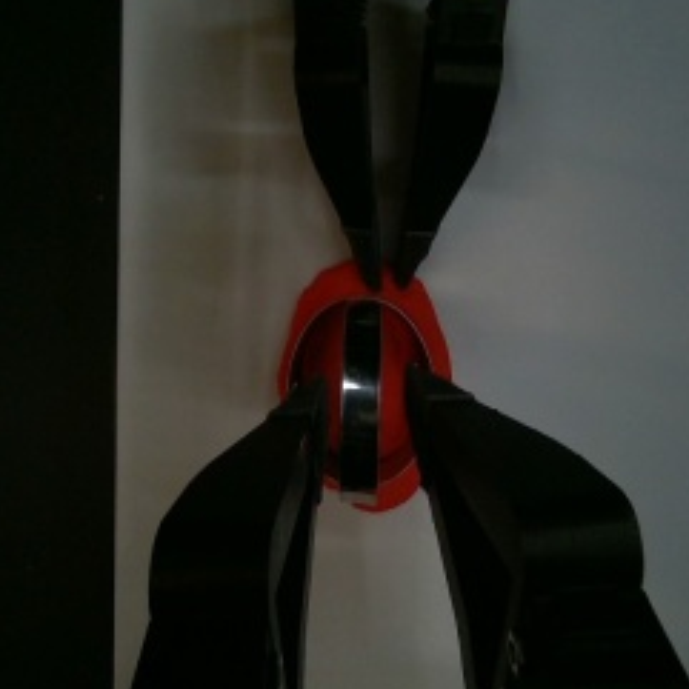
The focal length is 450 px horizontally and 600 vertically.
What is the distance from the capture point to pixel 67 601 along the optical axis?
0.725 ft

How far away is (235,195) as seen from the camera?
20.9cm

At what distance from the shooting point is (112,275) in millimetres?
213

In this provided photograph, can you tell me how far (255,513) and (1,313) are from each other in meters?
0.209

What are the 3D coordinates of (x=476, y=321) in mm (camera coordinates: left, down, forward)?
(-61, -8, 209)

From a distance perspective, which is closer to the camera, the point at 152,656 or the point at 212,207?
the point at 152,656

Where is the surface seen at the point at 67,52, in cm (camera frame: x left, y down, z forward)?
(13.2, -10.4, 20.9)

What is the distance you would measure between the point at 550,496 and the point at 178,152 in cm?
19.5

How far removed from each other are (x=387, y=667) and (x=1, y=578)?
0.196 meters

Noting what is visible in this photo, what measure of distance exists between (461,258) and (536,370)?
0.172ft

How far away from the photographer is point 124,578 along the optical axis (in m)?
0.219

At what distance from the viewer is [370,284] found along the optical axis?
0.615 ft

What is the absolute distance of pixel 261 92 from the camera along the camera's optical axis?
20.7 centimetres

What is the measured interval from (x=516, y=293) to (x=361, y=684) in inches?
6.31

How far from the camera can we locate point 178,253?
21.1 cm

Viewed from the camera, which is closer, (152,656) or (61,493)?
(152,656)

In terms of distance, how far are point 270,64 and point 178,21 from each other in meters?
0.046

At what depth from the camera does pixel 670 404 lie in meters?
0.209

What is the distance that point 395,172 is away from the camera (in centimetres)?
20.6

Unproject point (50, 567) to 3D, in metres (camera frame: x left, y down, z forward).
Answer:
(0.147, 0.084, 0.221)

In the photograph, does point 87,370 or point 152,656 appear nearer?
point 152,656
